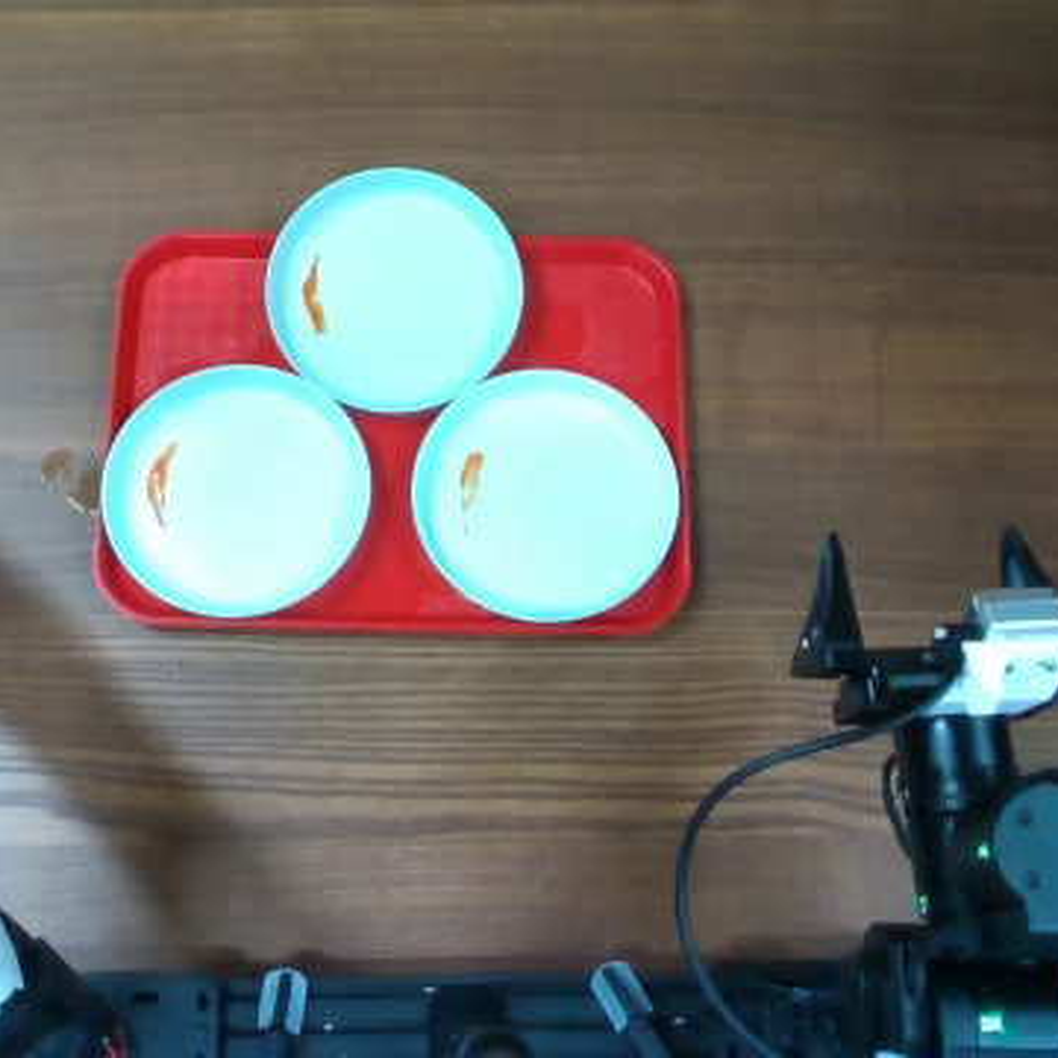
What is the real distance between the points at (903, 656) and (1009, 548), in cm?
10.8
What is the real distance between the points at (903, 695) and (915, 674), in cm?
1.2
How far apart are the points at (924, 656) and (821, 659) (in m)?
0.051
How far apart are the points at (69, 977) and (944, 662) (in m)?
0.494
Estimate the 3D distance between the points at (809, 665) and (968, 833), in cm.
12.3
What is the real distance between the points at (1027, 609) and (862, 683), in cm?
12.5
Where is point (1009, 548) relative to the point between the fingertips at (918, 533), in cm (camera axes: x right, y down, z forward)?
4.8, 0.8, -0.7
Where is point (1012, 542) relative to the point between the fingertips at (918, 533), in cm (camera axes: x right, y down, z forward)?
4.7, 0.5, -1.1
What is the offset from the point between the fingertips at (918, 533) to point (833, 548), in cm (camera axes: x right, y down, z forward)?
-5.2, 0.8, -1.4
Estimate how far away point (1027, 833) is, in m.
0.589
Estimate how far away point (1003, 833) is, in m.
0.589
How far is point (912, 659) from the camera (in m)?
0.684
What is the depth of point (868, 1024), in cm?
71.4
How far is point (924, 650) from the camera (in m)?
0.685
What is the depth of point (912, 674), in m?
0.681
